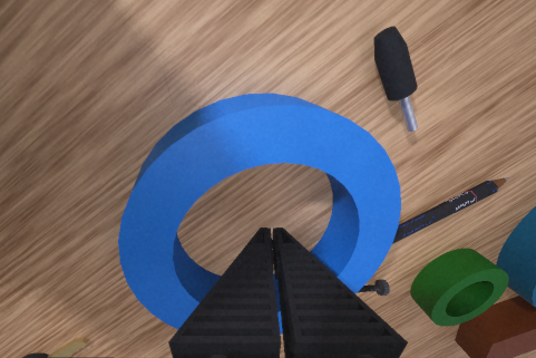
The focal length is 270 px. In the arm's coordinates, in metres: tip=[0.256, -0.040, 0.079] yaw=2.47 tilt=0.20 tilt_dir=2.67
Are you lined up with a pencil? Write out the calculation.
Pencil: at (448, 207)
Going straight down, the gripper lands at: (265, 224)
Error right in the picture ≈ 0.097 m
Error up in the picture ≈ 0.002 m
Picture right, in the arm's axes = (cos(yaw), sin(yaw)) = (cos(2.47), sin(2.47)) = (-0.783, 0.622)
Picture up, in the arm's axes = (-sin(yaw), cos(yaw)) = (-0.622, -0.783)
Move = error right × picture right + error up × picture up = 0.097 × (-0.783, 0.622) + 0.002 × (-0.622, -0.783) = (-0.077, 0.059) m
Goal = tip + move = (0.256, -0.040) + (-0.077, 0.059) = (0.179, 0.019) m
Distance to move = √((-0.077)² + 0.059²) = 0.097 m
Lined up (within 0.02 m)? 0.097 ≥ 0.02, so no
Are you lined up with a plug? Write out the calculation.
Plug: at (396, 71)
Going straight down, the gripper lands at: (265, 224)
Error right in the picture ≈ 0.043 m
Error up in the picture ≈ 0.066 m
Picture right, in the arm's axes = (cos(yaw), sin(yaw)) = (cos(2.47), sin(2.47)) = (-0.783, 0.622)
Picture up, in the arm's axes = (-sin(yaw), cos(yaw)) = (-0.622, -0.783)
Move = error right × picture right + error up × picture up = 0.043 × (-0.783, 0.622) + 0.066 × (-0.622, -0.783) = (-0.075, -0.025) m
Goal = tip + move = (0.256, -0.040) + (-0.075, -0.025) = (0.181, -0.065) m
Distance to move = √((-0.075)² + (-0.025)²) = 0.079 m
Lined up (within 0.02 m)? 0.079 ≥ 0.02, so no
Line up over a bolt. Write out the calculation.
Bolt: at (378, 287)
Going straight down, the gripper lands at: (265, 224)
Error right in the picture ≈ 0.072 m
Error up in the picture ≈ -0.052 m
Picture right, in the arm's axes = (cos(yaw), sin(yaw)) = (cos(2.47), sin(2.47)) = (-0.783, 0.622)
Picture up, in the arm's axes = (-sin(yaw), cos(yaw)) = (-0.622, -0.783)
Move = error right × picture right + error up × picture up = 0.072 × (-0.783, 0.622) + (-0.052) × (-0.622, -0.783) = (-0.024, 0.085) m
Goal = tip + move = (0.256, -0.040) + (-0.024, 0.085) = (0.232, 0.045) m
Distance to move = √((-0.024)² + 0.085²) = 0.088 m
Lined up already (within 0.02 m)? 0.088 ≥ 0.02, so no
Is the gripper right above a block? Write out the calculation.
Block: at (499, 330)
Going straight down, the gripper lands at: (265, 224)
Error right in the picture ≈ 0.178 m
Error up in the picture ≈ -0.107 m
Picture right, in the arm's axes = (cos(yaw), sin(yaw)) = (cos(2.47), sin(2.47)) = (-0.783, 0.622)
Picture up, in the arm's axes = (-sin(yaw), cos(yaw)) = (-0.622, -0.783)
Move = error right × picture right + error up × picture up = 0.178 × (-0.783, 0.622) + (-0.107) × (-0.622, -0.783) = (-0.073, 0.194) m
Goal = tip + move = (0.256, -0.040) + (-0.073, 0.194) = (0.183, 0.154) m
Distance to move = √((-0.073)² + 0.194²) = 0.207 m
Lined up (within 0.02 m)? 0.207 ≥ 0.02, so no
